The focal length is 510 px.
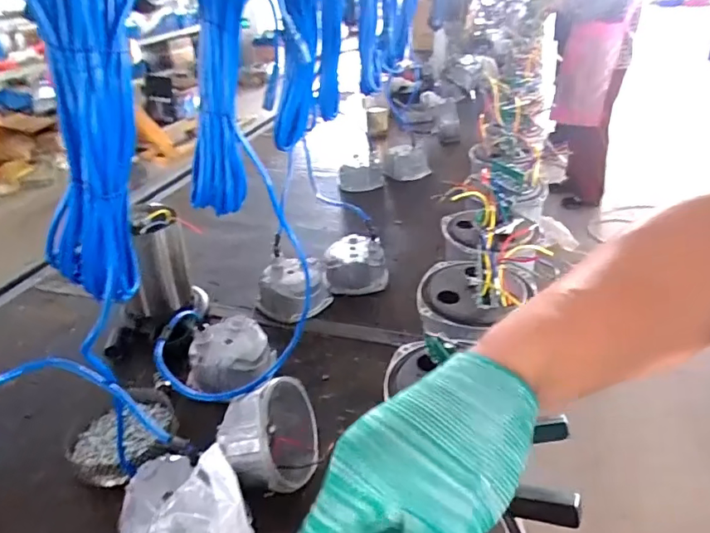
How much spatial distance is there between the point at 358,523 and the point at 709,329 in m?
0.25

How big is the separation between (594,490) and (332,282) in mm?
955

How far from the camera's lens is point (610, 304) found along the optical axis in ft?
0.98

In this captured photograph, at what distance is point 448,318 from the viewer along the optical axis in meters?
0.57

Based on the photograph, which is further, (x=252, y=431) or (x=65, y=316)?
(x=65, y=316)

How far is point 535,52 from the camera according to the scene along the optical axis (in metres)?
1.94

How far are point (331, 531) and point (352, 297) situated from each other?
79.6 cm

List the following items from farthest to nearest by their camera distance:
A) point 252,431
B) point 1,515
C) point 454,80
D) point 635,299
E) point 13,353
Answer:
point 454,80 > point 13,353 > point 1,515 > point 252,431 > point 635,299

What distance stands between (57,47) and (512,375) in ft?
1.36

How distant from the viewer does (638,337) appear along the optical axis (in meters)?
0.30

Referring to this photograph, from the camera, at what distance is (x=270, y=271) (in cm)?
98.3

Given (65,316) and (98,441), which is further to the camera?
(65,316)

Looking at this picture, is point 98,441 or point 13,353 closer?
point 98,441

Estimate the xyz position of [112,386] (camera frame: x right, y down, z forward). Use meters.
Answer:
(-0.274, 0.135, 0.580)

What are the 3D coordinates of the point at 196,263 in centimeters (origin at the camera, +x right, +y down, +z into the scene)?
(-36.9, -0.7, 119.5)

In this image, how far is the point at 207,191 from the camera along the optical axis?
2.302 feet

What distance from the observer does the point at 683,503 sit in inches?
52.69

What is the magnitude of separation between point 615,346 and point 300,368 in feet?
2.04

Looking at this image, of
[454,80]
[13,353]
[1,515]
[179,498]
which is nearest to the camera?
[179,498]

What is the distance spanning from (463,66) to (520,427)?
92.34 inches

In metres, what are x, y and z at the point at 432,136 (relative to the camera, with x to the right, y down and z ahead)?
(0.272, -0.456, 1.807)

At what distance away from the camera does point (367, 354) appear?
2.911 feet

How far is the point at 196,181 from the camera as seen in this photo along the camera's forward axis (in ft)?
2.27
